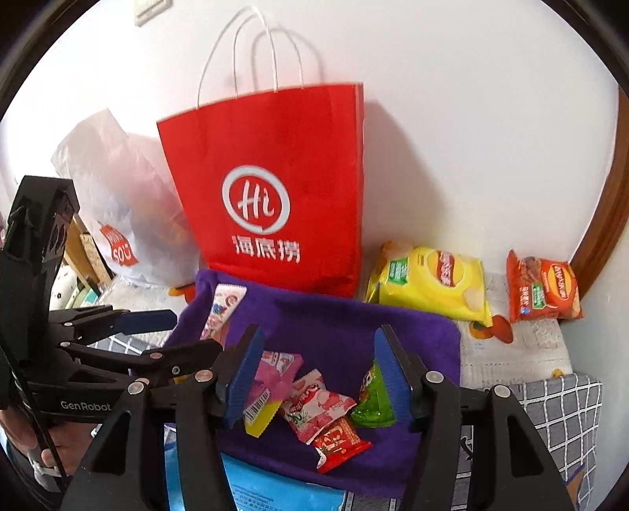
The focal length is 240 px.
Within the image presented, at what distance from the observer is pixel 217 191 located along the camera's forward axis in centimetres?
25.1

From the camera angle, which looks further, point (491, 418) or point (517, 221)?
point (517, 221)

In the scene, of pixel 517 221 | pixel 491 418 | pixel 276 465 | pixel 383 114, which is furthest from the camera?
pixel 517 221

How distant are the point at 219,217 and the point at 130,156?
0.178 m

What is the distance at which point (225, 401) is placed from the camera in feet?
0.214

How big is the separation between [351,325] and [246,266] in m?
0.162

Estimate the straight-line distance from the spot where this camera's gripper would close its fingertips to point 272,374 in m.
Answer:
0.111

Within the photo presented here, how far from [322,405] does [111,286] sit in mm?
495

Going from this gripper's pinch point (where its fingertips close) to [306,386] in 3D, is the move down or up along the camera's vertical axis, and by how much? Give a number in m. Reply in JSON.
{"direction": "down", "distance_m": 0.086}

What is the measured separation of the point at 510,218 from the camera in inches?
11.40

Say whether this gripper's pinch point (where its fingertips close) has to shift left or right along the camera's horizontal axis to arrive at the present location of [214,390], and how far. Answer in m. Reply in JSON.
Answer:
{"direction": "left", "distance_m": 0.037}

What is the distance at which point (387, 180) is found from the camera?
308 millimetres

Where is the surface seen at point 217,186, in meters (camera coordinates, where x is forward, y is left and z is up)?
(0.246, 0.115, 0.092)

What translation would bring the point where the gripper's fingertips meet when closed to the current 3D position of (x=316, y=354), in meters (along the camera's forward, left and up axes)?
(0.143, 0.005, -0.065)

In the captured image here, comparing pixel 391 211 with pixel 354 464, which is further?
pixel 391 211

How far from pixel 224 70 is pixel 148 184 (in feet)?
0.634

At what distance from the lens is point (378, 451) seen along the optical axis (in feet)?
0.591

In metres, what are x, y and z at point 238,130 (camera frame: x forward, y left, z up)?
(0.194, 0.076, 0.130)

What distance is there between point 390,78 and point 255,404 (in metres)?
0.373

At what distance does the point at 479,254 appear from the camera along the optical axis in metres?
0.348

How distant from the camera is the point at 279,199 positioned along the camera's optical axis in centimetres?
24.1

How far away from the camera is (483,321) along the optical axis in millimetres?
272

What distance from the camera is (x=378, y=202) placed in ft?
1.095

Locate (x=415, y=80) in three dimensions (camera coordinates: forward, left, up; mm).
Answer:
(205, -113, 218)

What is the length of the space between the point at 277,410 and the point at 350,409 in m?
0.068

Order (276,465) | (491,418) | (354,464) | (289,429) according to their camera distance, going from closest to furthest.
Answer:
(491,418)
(276,465)
(354,464)
(289,429)

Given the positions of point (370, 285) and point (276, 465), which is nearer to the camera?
point (276, 465)
